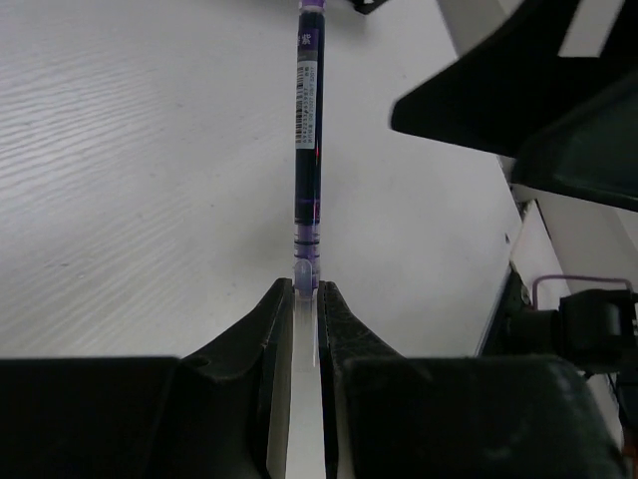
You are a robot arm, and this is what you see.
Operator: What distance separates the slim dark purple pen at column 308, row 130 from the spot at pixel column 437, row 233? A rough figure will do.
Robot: 330 mm
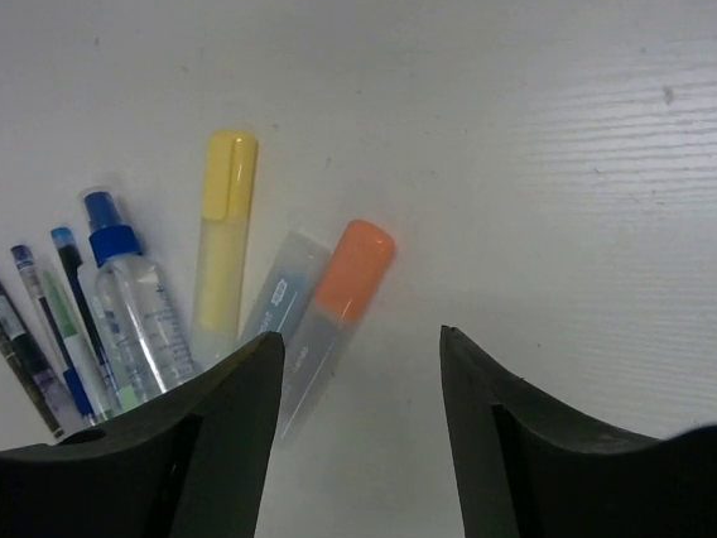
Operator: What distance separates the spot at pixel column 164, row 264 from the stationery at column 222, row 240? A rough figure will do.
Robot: 50 mm
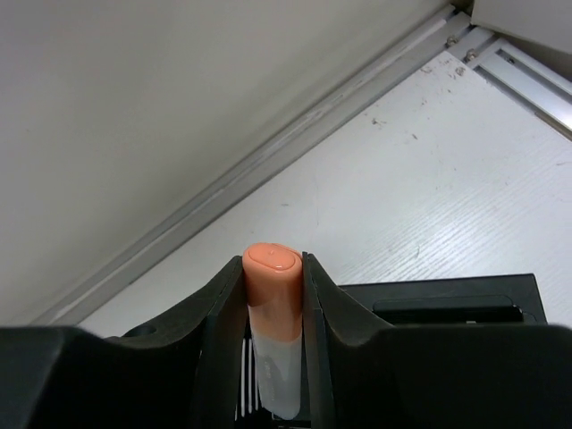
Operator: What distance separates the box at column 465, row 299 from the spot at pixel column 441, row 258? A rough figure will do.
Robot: 140 mm
